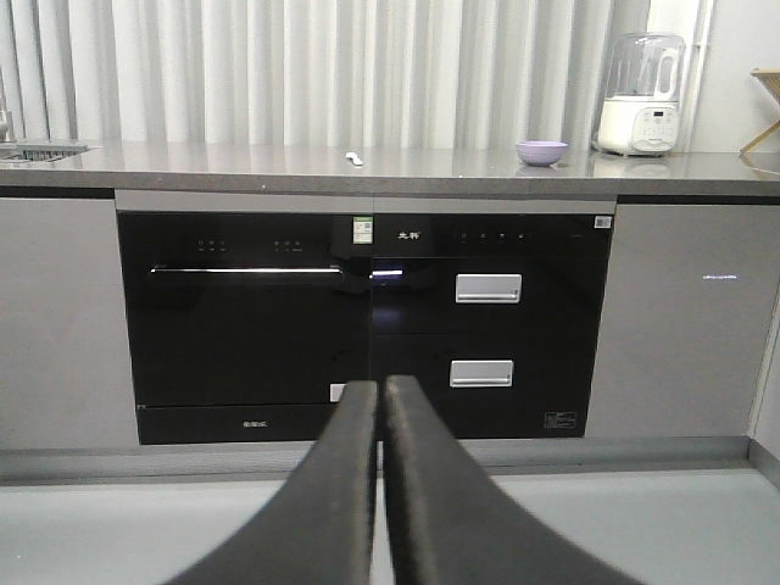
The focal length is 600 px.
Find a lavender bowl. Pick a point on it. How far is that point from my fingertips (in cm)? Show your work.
Where the fingertips would meet: pixel (376, 420), depth ≈ 12.0 cm
Lavender bowl: pixel (540, 152), depth ≈ 156.5 cm
Ahead = object depth - fingertip depth = 156.5 - 12.0 = 144.5 cm
Right of the fingertips ≈ 42.5 cm
Down from the fingertips ≈ -32.9 cm
Total distance = sqrt(ahead^2 + right^2 + down^2) = sqrt(144.5^2 + 42.5^2 + (-32.9)^2) = 154.2 cm
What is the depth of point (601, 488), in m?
1.63
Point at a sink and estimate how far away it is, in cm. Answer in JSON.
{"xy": [38, 150], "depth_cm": 177.8}
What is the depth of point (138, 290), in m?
1.43
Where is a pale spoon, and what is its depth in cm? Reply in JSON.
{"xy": [352, 157], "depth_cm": 163.5}
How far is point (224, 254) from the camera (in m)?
1.43
